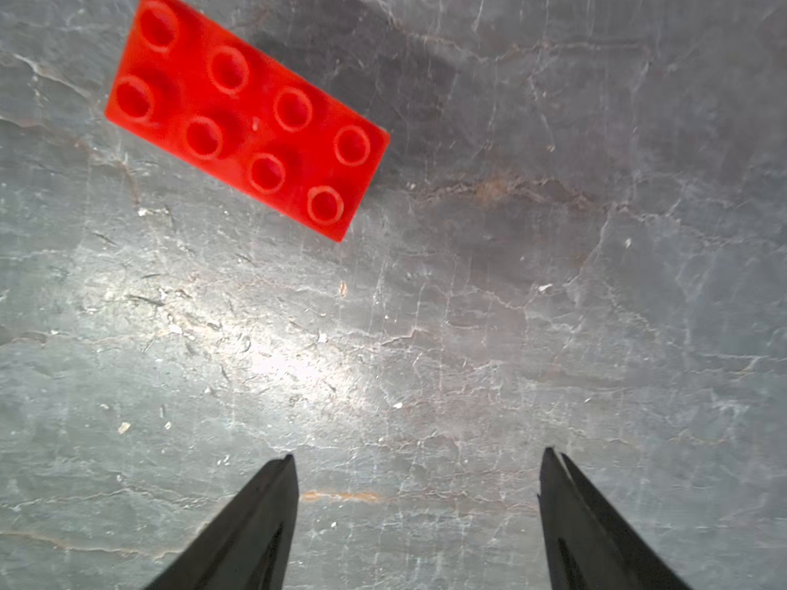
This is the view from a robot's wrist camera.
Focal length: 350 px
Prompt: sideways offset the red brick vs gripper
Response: 0.047 metres left.

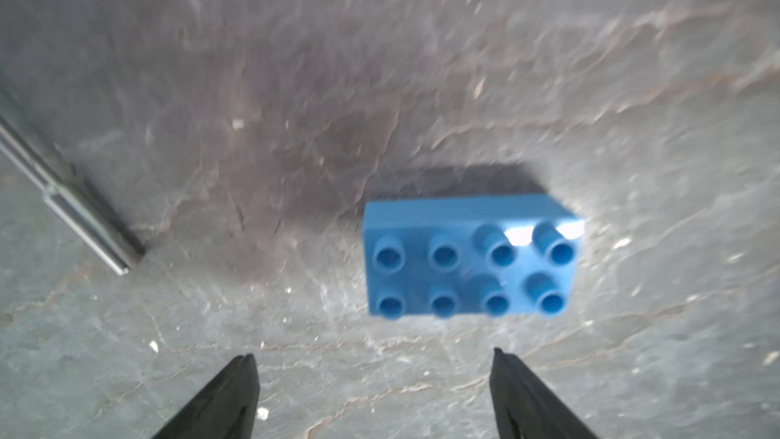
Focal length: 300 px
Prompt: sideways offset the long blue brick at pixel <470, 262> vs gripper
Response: 0.030 metres right.

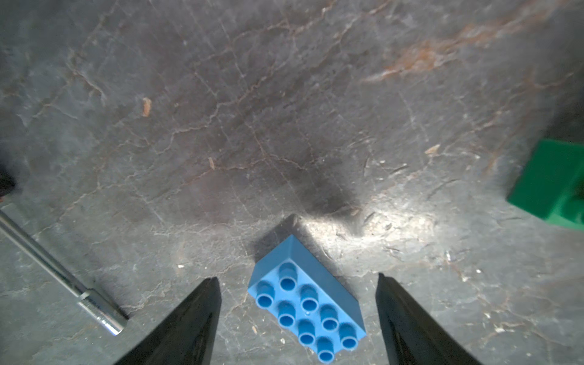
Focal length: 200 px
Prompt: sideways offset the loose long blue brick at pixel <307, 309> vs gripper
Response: 0.006 metres right.

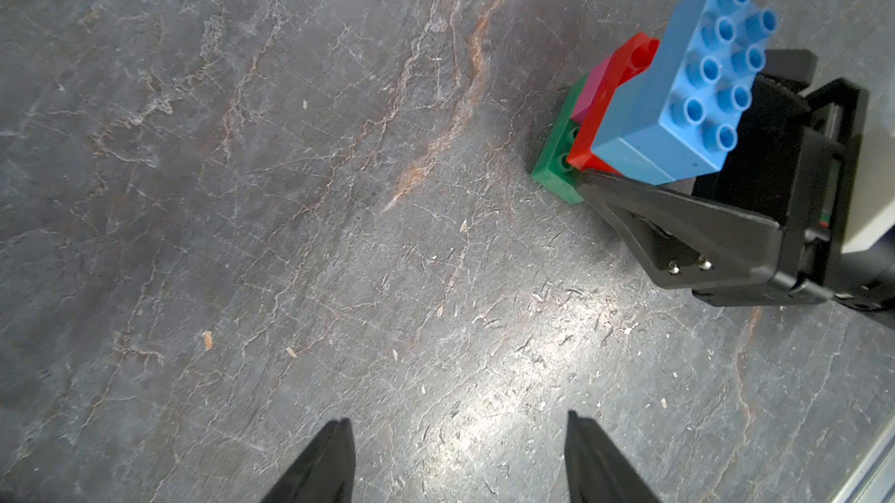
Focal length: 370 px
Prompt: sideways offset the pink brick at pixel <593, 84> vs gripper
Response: 0.072 metres right.

